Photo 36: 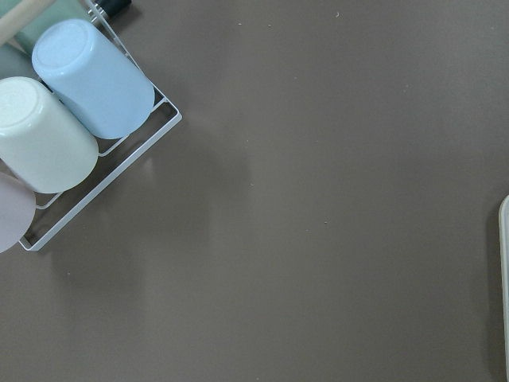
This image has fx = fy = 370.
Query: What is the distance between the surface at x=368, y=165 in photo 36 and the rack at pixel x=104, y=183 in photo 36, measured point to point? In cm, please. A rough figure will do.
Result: 30cm
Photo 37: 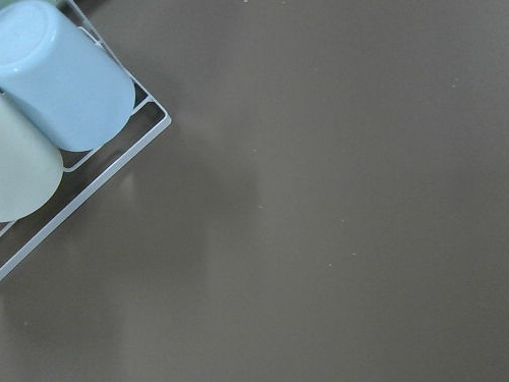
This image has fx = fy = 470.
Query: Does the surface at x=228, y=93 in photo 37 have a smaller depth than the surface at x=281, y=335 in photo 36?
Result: no
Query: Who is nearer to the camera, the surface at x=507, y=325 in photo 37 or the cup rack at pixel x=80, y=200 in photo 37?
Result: the surface at x=507, y=325 in photo 37
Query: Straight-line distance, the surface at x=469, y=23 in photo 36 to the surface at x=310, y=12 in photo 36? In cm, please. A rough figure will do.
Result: 19cm
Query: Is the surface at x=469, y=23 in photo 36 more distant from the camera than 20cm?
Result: yes
